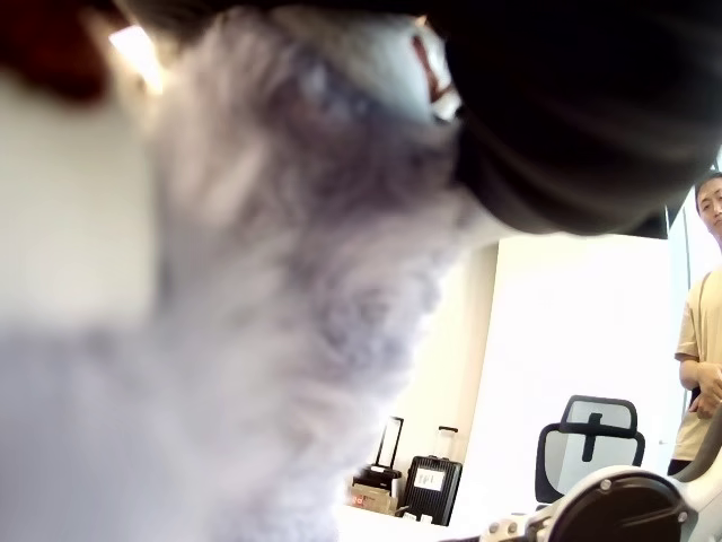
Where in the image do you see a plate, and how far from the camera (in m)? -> I can't tell, because I don't see any plate.
